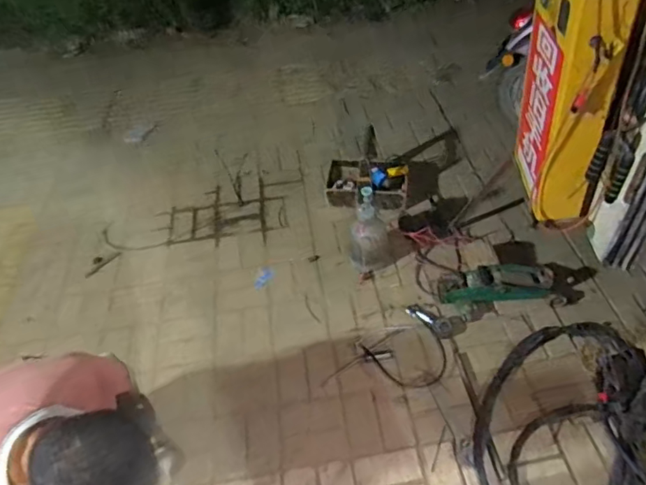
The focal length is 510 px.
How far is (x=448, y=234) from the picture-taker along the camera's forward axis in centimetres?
191.3

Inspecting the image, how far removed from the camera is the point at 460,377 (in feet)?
5.014

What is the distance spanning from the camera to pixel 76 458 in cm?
81.1

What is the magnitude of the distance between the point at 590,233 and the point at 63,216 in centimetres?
211.4

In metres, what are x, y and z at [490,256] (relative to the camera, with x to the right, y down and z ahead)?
(0.567, 0.048, 1.690)

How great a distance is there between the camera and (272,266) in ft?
6.252

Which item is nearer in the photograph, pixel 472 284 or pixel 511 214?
pixel 472 284

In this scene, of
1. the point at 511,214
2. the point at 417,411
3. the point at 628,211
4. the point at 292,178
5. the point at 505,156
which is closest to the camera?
the point at 628,211

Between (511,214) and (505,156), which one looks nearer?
(511,214)

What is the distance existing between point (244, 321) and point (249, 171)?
2.670ft

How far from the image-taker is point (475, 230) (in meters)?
1.948

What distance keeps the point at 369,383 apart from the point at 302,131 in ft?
4.522

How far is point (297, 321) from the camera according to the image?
1759 millimetres

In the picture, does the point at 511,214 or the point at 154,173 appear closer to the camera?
the point at 511,214

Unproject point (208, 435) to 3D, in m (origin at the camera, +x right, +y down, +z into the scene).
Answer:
(-0.330, 0.557, 1.471)

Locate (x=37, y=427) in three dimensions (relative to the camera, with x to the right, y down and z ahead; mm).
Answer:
(-519, 336, 938)

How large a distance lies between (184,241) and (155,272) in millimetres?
173

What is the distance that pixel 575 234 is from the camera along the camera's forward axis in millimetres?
1832

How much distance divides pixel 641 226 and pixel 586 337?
0.448 metres

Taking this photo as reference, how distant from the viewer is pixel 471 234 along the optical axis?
1.947 m

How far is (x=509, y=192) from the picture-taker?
6.404ft

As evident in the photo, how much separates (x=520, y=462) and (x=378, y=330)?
570 mm

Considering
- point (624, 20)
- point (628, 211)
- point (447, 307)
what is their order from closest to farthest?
point (624, 20)
point (628, 211)
point (447, 307)
